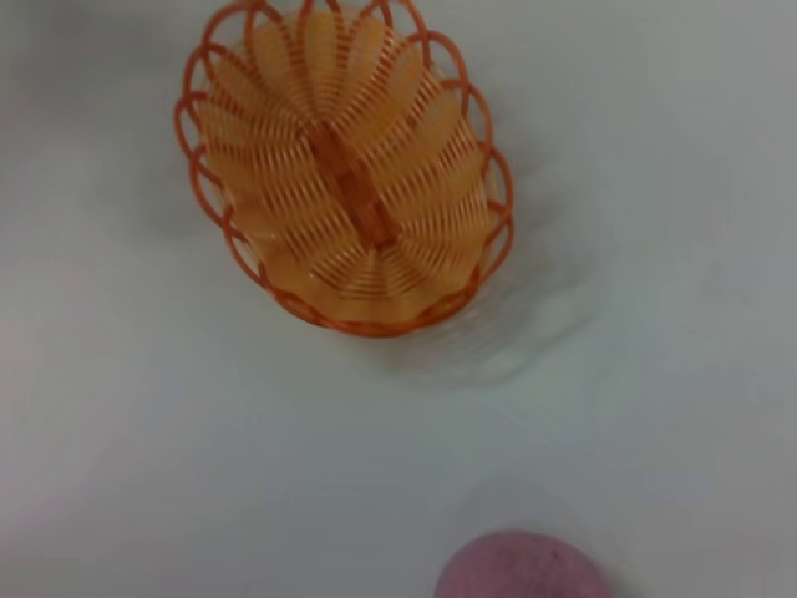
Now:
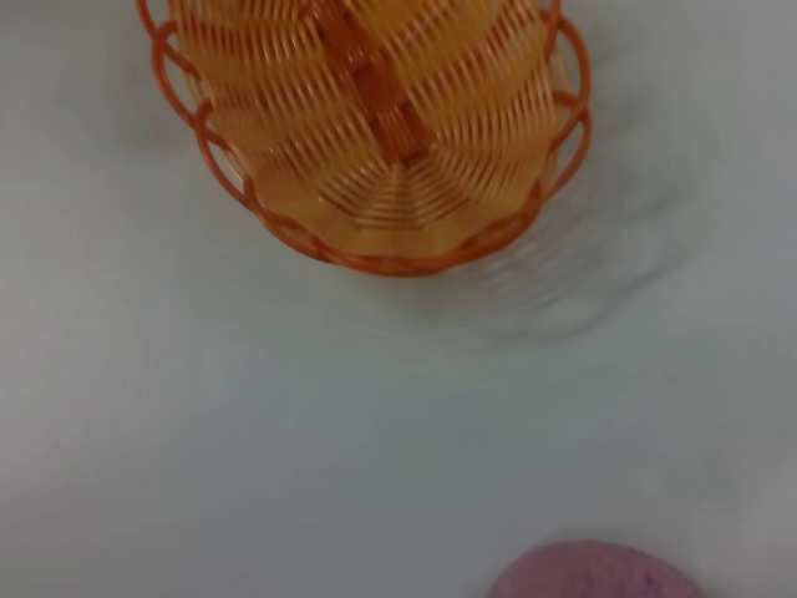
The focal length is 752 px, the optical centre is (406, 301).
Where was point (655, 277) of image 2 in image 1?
[567, 336]
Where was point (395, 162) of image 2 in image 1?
[371, 248]
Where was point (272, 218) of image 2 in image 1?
[280, 294]
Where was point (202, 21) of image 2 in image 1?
[223, 142]
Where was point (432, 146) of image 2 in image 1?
[399, 236]
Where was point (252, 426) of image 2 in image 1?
[260, 453]
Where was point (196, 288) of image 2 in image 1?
[215, 345]
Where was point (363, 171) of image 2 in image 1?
[345, 254]
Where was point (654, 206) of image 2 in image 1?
[566, 282]
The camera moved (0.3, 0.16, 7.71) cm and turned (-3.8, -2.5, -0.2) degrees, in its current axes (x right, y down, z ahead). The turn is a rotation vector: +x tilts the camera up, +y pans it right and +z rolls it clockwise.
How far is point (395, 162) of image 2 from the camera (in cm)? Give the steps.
Match in image 1: (371, 248)
Lens distortion: small
With the camera's turn undone = (371, 248) rotated by (3.8, 2.5, 0.2) degrees = (404, 198)
Shift in y = 198 - 162 = 36 px
Pixels from centre = 198 - 301 = -103 px
Depth = (focal length · move down - pixels from centre · move ahead) / shift = (752 · 0.16 - (-103) · 7.71) / 36 = (120.32 - (-794.13)) / 36 = 914.45 / 36 = 25.4 cm
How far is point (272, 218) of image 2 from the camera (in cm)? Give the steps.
Match in image 1: (280, 294)
Lens distortion: small
With the camera's turn undone = (280, 294) rotated by (3.8, 2.5, 0.2) degrees = (313, 244)
Shift in x = 313 - 272 = 41 px
Pixels from centre = 313 - 406 = -93 px
Depth = (focal length · move right - pixels from centre · move ahead) / shift = (752 · 0.3 - (-93) · 7.71) / 41 = (225.6 - (-717.03)) / 41 = 942.63 / 41 = 23.0 cm
